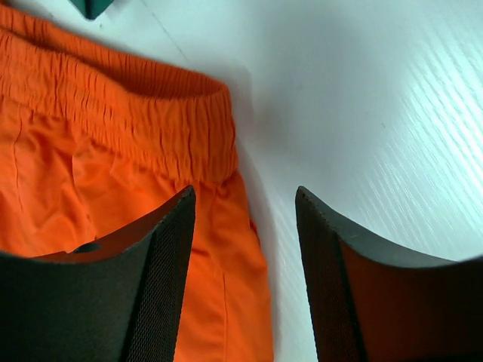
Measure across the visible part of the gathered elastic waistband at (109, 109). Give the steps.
Actual size ≈ 7.1 cm
Edge pixels: (98, 142), (129, 55)
Size in pixels = √((129 - 98)² + (142 - 55)²) = 92 px
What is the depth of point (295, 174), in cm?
20.3
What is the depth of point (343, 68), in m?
0.177
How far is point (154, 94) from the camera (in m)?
0.219
